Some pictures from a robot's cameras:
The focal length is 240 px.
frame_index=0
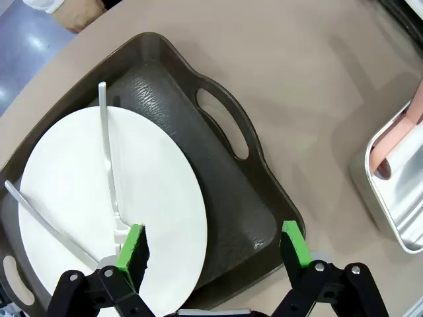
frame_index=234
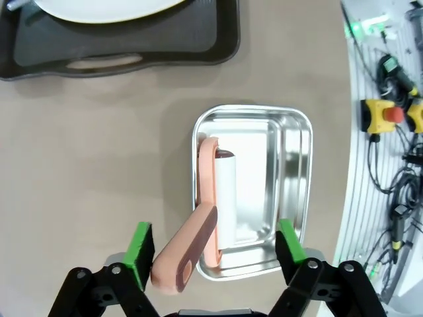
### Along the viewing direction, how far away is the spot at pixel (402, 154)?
roughly 561mm

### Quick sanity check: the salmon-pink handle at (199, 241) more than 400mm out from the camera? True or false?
false

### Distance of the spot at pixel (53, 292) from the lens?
roughly 254mm

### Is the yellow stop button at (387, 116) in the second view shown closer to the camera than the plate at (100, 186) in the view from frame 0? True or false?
false

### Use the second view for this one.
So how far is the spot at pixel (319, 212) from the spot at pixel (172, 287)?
roughly 277mm

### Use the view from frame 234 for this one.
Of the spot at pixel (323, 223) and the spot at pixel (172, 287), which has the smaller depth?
the spot at pixel (172, 287)

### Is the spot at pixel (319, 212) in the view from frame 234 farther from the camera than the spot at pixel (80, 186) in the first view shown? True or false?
true

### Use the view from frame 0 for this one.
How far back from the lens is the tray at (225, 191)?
roughly 239mm

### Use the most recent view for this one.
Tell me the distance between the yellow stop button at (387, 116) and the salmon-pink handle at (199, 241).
roughly 509mm

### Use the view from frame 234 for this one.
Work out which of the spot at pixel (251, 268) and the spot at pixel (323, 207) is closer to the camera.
the spot at pixel (251, 268)

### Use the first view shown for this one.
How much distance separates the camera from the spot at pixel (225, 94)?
roughly 227mm

